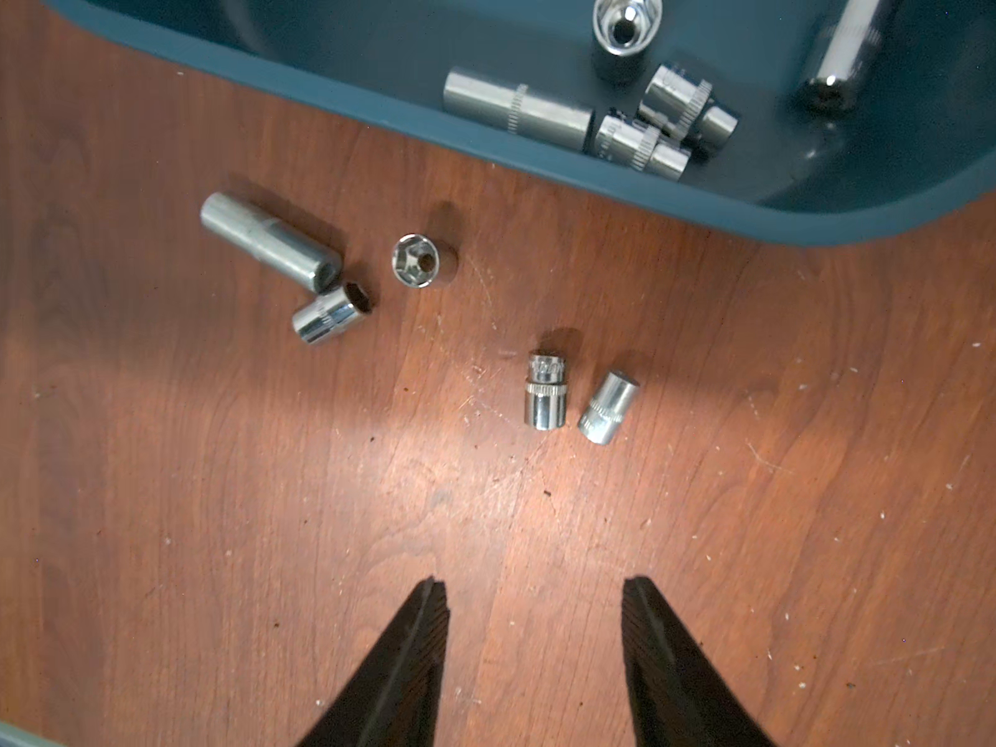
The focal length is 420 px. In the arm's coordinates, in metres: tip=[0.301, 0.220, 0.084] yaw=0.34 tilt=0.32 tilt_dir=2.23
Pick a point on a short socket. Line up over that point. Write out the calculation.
Short socket: at (609, 406)
Where the gripper would land: (563, 472)
Gap right in the image ~ 0.016 m
Gap up in the image ~ 0.029 m
Image right, in the arm's axes = (cos(yaw), sin(yaw)) = (cos(0.34), sin(0.34)) = (0.943, 0.333)
Image up, in the arm's axes = (-sin(yaw), cos(yaw)) = (-0.333, 0.943)
Move = gap right * image right + gap up * image up = 0.016 * (0.943, 0.333) + 0.029 * (-0.333, 0.943) = (0.005, 0.033) m
Goal = tip + move = (0.301, 0.220) + (0.005, 0.033) = (0.306, 0.253) m
Length of the move = sqrt(0.005**2 + 0.033**2) = 0.033 m
Already lined up (within 0.02 m)? 0.033 >= 0.02, so no
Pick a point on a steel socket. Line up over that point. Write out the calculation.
Steel socket: at (679, 104)
Where the gripper would land: (563, 472)
Gap right in the image ~ 0.034 m
Gap up in the image ~ 0.120 m
Image right, in the arm's axes = (cos(yaw), sin(yaw)) = (cos(0.34), sin(0.34)) = (0.943, 0.333)
Image up, in the arm's axes = (-sin(yaw), cos(yaw)) = (-0.333, 0.943)
Move = gap right * image right + gap up * image up = 0.034 * (0.943, 0.333) + 0.120 * (-0.333, 0.943) = (-0.008, 0.124) m
Goal = tip + move = (0.301, 0.220) + (-0.008, 0.124) = (0.293, 0.344) m
Length of the move = sqrt((-0.008)**2 + 0.124**2) = 0.124 m
Already lined up (within 0.02 m)? 0.124 >= 0.02, so no
